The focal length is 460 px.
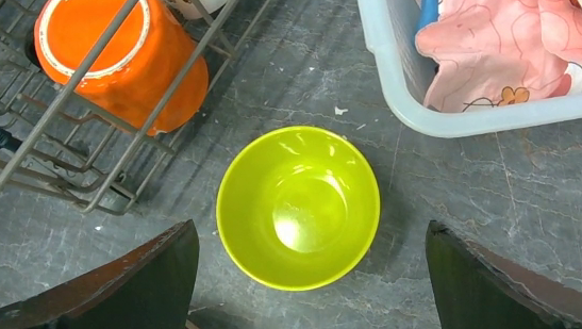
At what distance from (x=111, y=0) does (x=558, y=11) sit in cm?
28.7

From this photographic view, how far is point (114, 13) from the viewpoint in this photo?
0.959 ft

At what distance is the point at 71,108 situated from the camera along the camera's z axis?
0.44 meters

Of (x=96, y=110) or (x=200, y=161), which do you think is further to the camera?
(x=200, y=161)

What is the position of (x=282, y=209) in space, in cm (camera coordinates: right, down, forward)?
(-0.6, 3.5, 35.8)

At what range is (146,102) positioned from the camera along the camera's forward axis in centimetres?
30.6

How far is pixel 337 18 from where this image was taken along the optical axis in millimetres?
401

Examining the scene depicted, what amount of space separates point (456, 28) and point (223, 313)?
0.902ft

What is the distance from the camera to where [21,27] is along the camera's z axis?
0.48 metres

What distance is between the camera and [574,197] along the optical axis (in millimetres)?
319

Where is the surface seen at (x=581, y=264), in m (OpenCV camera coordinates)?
(0.203, 0.070, 0.307)

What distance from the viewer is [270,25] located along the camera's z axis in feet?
1.36

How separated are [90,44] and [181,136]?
0.421 ft

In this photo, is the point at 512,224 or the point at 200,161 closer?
the point at 512,224

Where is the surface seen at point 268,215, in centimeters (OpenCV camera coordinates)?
(-1.7, 4.0, 35.8)

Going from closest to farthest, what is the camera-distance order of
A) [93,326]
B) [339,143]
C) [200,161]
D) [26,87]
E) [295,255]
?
[93,326] < [339,143] < [295,255] < [200,161] < [26,87]

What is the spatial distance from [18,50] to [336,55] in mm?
320

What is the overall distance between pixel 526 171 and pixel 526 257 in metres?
0.06

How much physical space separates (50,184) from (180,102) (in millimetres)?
101

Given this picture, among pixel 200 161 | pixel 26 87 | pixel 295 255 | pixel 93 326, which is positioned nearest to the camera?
pixel 93 326

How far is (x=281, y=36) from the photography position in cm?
40.9

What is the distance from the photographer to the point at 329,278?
0.29m
